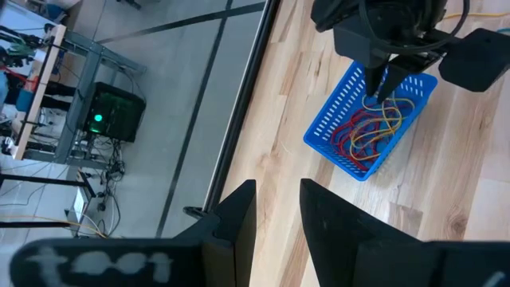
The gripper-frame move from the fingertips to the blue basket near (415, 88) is 20 cm right, 1 cm up and 25 cm forward.
